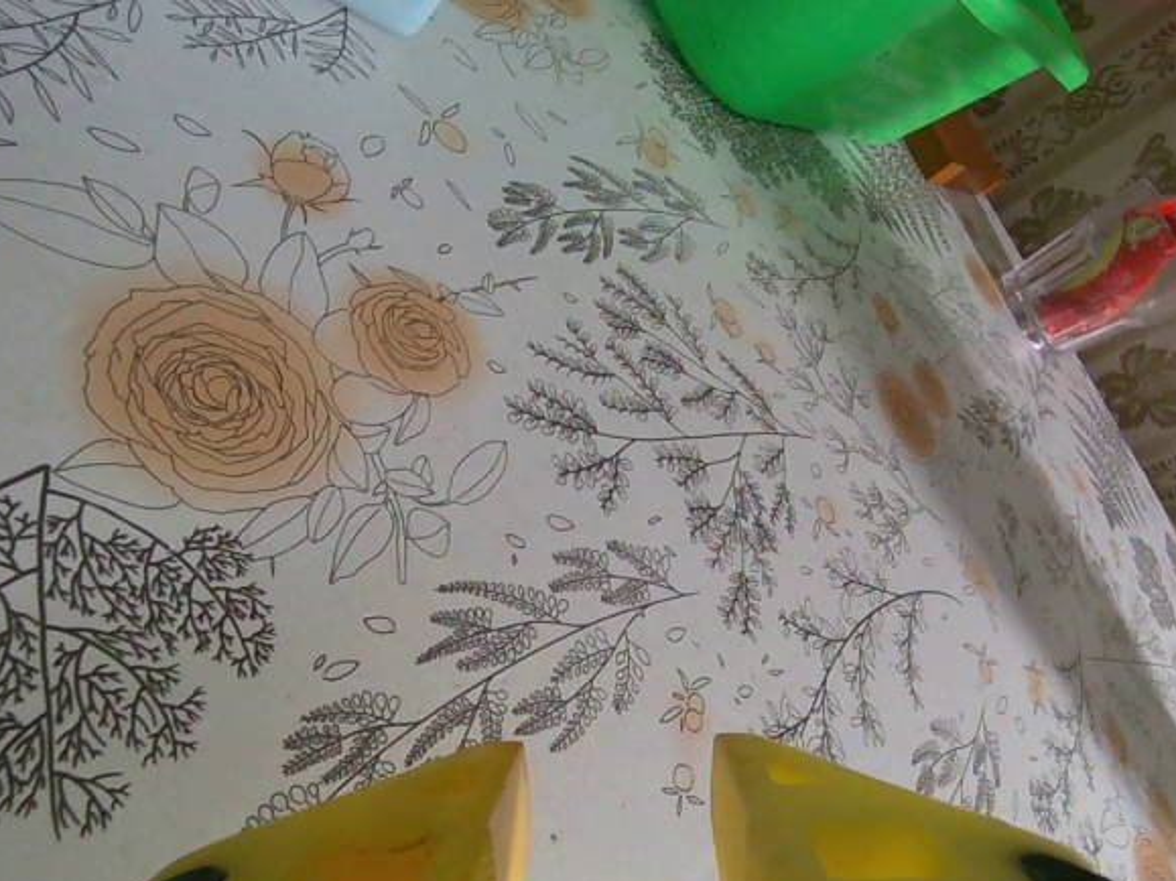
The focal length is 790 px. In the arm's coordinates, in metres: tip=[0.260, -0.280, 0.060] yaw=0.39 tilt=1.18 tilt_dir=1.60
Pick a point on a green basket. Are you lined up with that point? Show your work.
Green basket: pixel (864, 70)
Spot straight below the gripper: (434, 834)
Error right in the picture ~ 0.111 m
Error up in the picture ~ 0.266 m
Picture right, in the arm's axes = (cos(yaw), sin(yaw)) = (cos(0.39), sin(0.39)) = (0.925, 0.380)
Picture up, in the arm's axes = (-sin(yaw), cos(yaw)) = (-0.380, 0.925)
Move = error right * picture right + error up * picture up = 0.111 * (0.925, 0.380) + 0.266 * (-0.380, 0.925) = (0.002, 0.288) m
Target = tip + move = (0.260, -0.280) + (0.002, 0.288) = (0.262, 0.008) m
Distance to move = sqrt(0.002**2 + 0.288**2) = 0.288 m
Lined up (within 0.02 m)? 0.288 >= 0.02, so no
